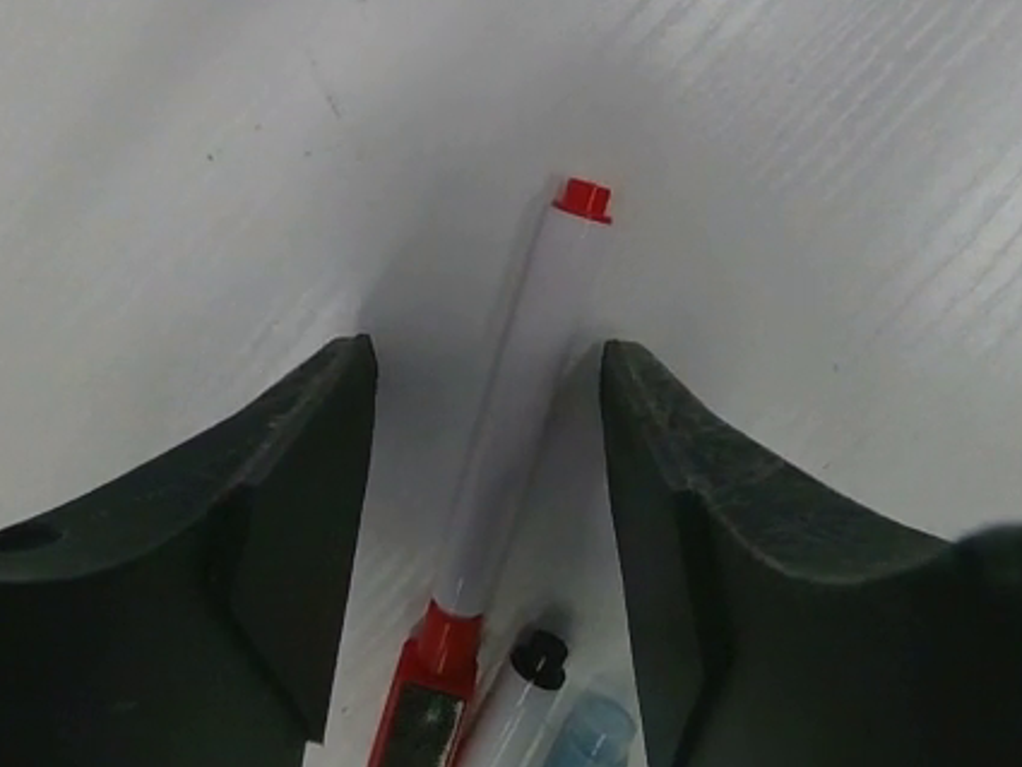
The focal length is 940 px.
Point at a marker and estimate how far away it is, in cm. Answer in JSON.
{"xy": [414, 736], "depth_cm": 15.0}
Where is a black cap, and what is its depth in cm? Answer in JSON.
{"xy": [539, 660], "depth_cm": 15.2}
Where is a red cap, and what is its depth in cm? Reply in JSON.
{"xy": [580, 200], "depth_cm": 14.3}
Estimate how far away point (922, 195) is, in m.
0.142
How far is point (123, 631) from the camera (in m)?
0.061
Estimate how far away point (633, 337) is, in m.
0.148
